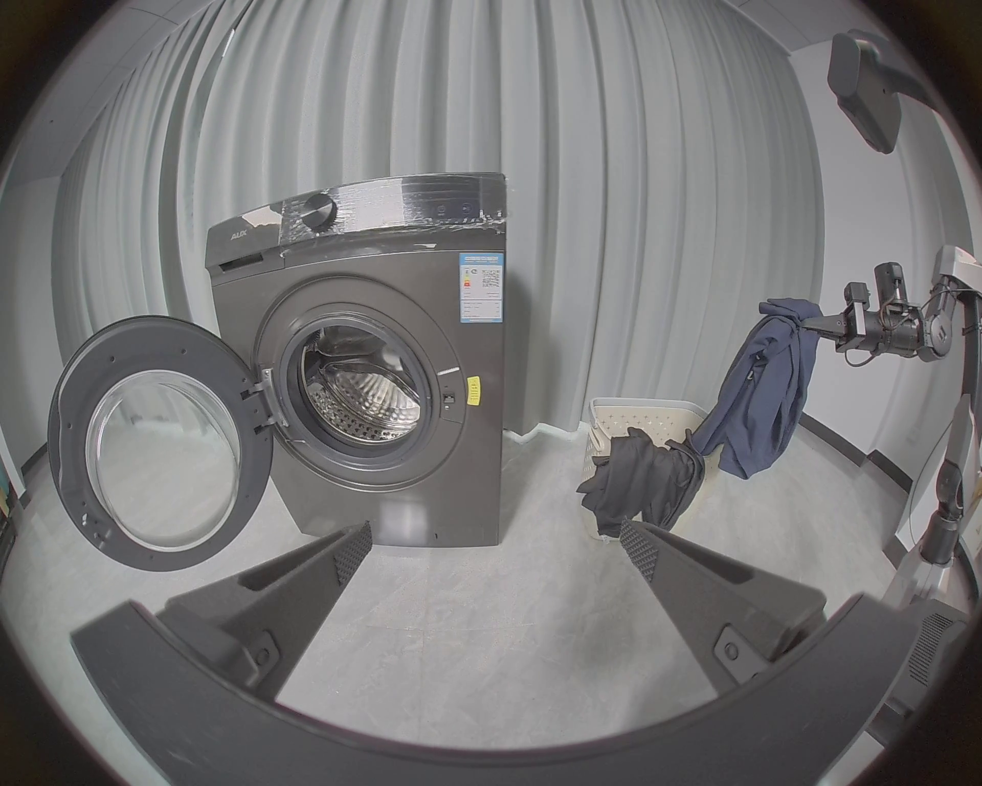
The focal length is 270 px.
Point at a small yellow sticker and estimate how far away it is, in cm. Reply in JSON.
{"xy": [472, 380], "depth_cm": 46.5}
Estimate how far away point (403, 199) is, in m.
0.338
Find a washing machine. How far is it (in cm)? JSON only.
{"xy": [353, 377], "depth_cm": 77.5}
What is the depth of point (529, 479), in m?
0.941
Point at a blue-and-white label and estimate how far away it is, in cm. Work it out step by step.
Location: (482, 271)
Edges: (481, 253), (481, 322)
Span in the image = 322 − 253 = 69 px
True span ≈ 10.9 cm
Distance = focal length × true span / span in the image = 270 × 10.9 / 69 = 42.7 cm
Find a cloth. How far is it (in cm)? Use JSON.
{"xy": [646, 479], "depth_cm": 51.6}
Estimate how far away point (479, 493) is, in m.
0.575
